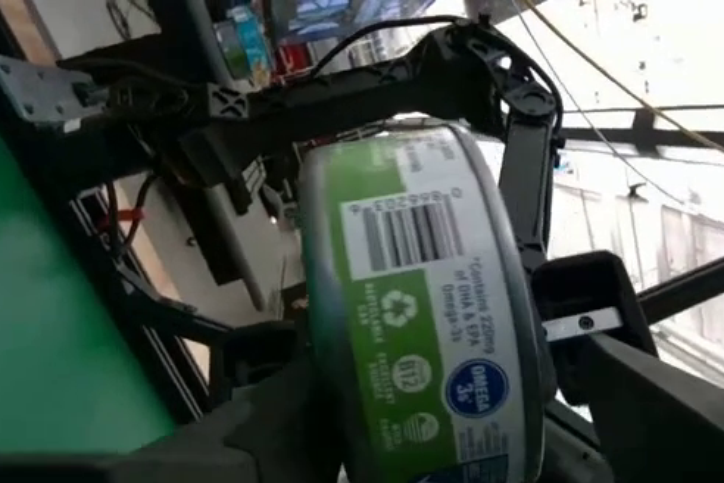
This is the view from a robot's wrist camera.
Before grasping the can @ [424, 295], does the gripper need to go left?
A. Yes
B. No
A.
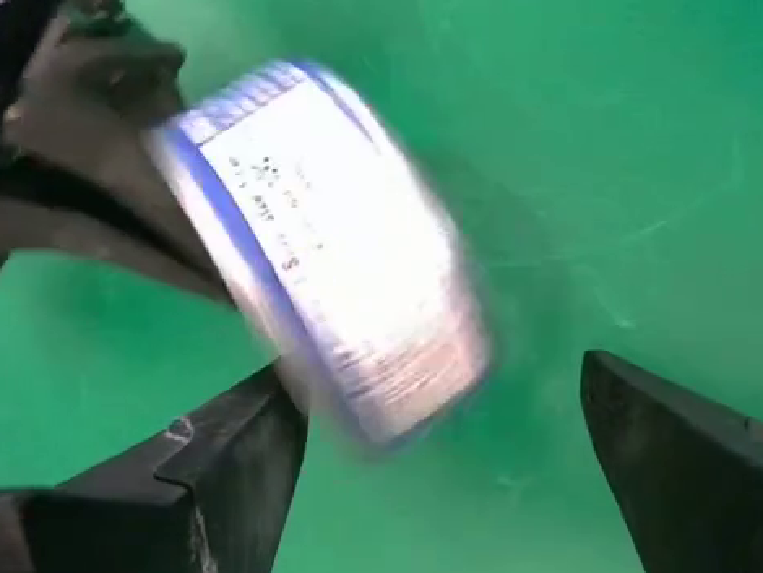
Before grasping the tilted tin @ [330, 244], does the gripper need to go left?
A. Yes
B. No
A.
